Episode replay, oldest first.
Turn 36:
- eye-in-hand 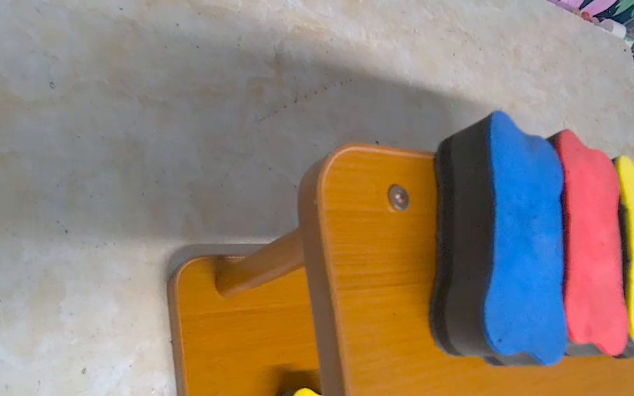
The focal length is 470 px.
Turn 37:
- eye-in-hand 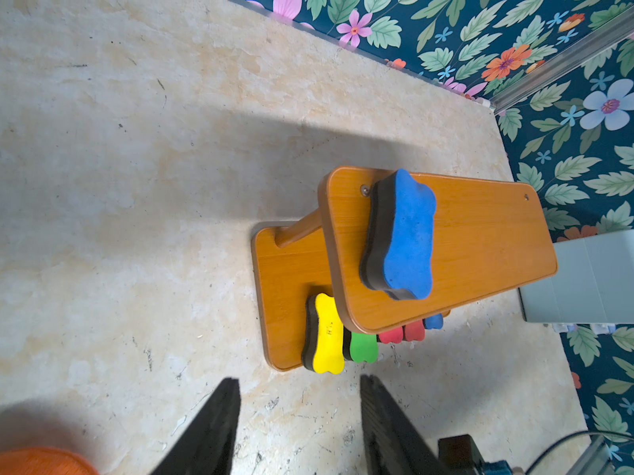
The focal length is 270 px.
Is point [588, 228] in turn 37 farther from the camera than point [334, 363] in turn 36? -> yes
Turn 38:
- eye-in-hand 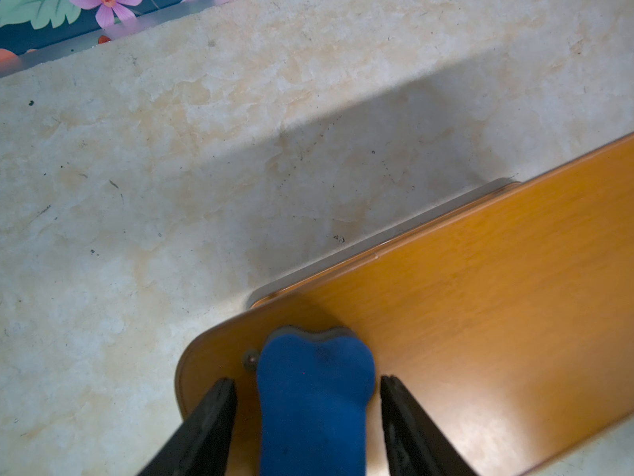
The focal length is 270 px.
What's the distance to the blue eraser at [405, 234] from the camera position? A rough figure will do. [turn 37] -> roughly 16 cm
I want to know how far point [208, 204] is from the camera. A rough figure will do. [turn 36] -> roughly 27 cm
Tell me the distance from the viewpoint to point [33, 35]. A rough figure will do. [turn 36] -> roughly 25 cm
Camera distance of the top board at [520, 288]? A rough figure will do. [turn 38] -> roughly 11 cm
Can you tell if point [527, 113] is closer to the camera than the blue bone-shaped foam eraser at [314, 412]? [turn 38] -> no
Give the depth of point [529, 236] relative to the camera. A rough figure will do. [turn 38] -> roughly 11 cm
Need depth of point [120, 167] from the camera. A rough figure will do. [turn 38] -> roughly 26 cm
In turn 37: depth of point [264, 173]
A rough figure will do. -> roughly 31 cm
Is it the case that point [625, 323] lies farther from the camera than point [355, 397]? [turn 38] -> yes
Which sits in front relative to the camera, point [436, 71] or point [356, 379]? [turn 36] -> point [356, 379]
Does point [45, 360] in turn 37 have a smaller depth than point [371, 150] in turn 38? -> yes
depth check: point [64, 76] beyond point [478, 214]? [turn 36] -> yes
